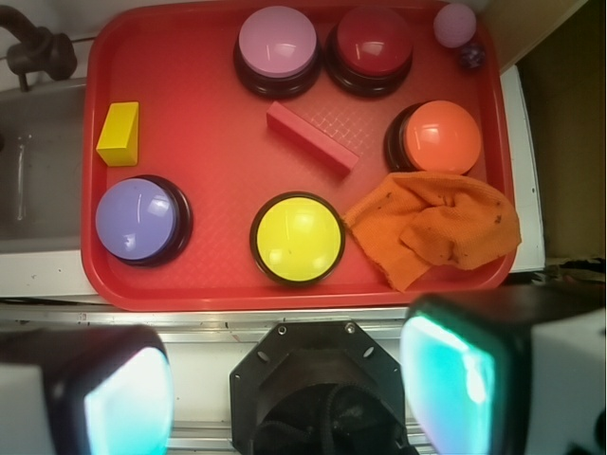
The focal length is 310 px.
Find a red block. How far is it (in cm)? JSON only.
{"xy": [312, 138], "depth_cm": 28.2}
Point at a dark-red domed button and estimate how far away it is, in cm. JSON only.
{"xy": [372, 43], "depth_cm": 28.5}
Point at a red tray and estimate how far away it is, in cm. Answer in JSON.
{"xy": [199, 104], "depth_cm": 31.5}
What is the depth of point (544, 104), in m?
0.303
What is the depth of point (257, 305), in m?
0.300
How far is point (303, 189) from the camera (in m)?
0.311
